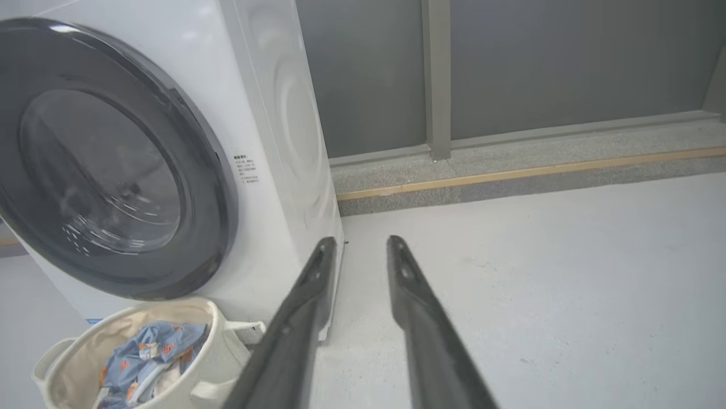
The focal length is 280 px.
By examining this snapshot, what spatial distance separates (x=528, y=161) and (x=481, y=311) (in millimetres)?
746

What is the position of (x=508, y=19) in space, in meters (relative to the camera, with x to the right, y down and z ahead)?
(0.610, -0.754, 1.114)

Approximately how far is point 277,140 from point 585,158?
120.9 centimetres

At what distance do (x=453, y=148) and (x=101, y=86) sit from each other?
128.3 cm

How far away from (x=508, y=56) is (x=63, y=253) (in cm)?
157.0

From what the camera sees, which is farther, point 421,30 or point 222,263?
point 421,30

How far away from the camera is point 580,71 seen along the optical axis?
1.191 m

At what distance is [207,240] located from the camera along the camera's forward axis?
0.483 meters

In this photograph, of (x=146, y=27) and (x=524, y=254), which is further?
(x=524, y=254)

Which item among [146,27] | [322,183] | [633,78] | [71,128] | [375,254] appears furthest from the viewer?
[633,78]

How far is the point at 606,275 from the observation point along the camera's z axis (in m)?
0.706

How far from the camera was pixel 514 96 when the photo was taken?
49.37 inches

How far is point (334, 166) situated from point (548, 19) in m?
1.116

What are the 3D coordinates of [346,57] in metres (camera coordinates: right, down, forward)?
(-0.057, -0.636, 1.212)

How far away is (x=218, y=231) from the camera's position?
0.469 meters

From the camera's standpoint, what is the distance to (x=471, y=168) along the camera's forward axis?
1175 millimetres

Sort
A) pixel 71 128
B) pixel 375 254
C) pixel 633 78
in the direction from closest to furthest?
pixel 71 128 → pixel 375 254 → pixel 633 78

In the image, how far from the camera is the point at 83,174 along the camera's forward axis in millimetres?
507

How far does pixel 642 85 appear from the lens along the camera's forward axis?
1196 millimetres

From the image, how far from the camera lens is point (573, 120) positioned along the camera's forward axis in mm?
1289

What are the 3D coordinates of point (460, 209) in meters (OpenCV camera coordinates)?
(0.402, 0.023, 1.118)

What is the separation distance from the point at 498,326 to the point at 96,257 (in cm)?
86.9

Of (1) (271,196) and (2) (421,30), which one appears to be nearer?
(1) (271,196)
